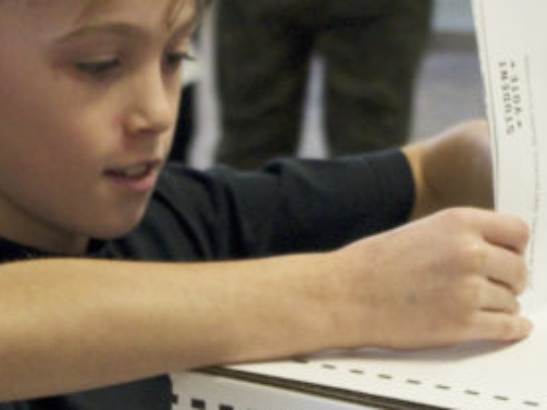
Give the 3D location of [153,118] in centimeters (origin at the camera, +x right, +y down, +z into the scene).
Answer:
(-7, -5, 104)

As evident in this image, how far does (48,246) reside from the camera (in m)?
1.15

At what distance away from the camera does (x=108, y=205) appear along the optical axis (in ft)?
3.57

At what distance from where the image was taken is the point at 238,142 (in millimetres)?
2758

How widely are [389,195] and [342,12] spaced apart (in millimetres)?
1435

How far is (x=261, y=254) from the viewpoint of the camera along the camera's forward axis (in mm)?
1297

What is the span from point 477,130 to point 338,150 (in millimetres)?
1463

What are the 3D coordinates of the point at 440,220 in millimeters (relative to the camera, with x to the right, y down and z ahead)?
(84, 8, 925)

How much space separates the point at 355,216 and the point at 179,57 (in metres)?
0.28

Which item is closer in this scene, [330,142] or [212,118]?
[330,142]

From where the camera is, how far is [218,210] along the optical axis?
1.28 m

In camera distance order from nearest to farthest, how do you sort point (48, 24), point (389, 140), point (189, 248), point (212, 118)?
point (48, 24) → point (189, 248) → point (389, 140) → point (212, 118)

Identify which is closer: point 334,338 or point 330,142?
point 334,338

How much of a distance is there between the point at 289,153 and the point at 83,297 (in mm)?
1898

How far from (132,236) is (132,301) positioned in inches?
13.4

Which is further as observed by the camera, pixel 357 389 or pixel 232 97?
pixel 232 97

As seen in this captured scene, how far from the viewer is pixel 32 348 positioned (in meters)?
0.87

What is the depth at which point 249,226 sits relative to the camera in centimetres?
129

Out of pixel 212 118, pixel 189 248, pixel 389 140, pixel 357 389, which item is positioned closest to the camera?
pixel 357 389

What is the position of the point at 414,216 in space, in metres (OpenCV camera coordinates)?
(0.10, 0.01, 1.34)

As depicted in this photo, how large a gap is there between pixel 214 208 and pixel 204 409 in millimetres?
395

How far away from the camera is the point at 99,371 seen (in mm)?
886

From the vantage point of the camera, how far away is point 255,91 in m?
2.75
